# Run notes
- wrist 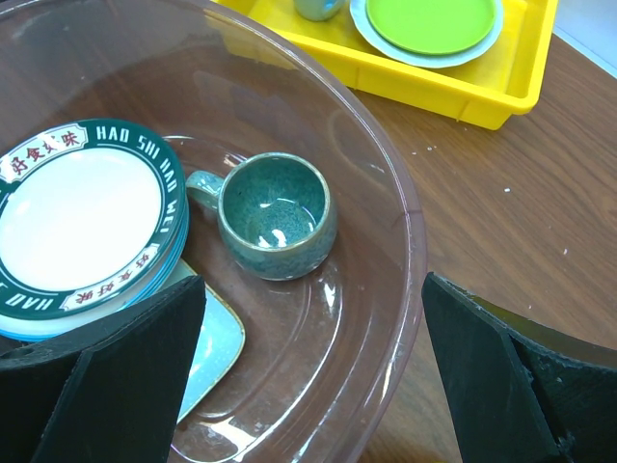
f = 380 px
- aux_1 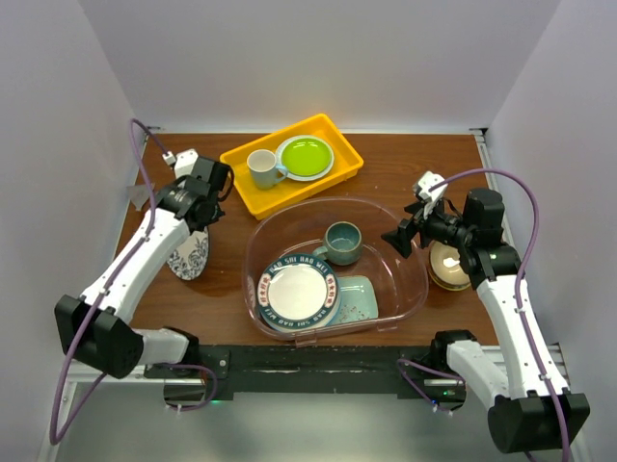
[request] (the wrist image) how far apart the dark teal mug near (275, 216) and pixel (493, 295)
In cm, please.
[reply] 23.2 cm.
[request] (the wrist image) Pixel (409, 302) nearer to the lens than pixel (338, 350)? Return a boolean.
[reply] True
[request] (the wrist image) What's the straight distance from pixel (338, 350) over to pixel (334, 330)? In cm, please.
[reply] 1.9 cm.
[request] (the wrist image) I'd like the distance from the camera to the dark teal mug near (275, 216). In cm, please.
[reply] 38.7 cm.
